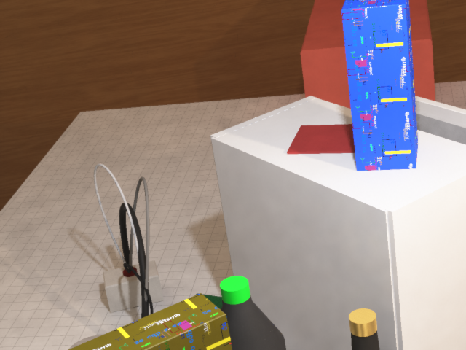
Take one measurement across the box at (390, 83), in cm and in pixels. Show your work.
Physical size ≈ 7.3 cm
Edge pixels: (349, 86), (414, 82)
Apparent size = √((414 - 349)² + (86 - 82)²) = 65 px
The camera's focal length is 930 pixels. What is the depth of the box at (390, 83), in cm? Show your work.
Depth = focal length × physical size / apparent size = 930 × 7.3 / 65 = 104.4 cm
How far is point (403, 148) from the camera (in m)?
1.083
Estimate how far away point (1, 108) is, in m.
3.439
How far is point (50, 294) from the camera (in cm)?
161.8
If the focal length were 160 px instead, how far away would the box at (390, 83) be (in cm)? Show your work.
Depth = focal length × physical size / apparent size = 160 × 7.3 / 65 = 18.0 cm
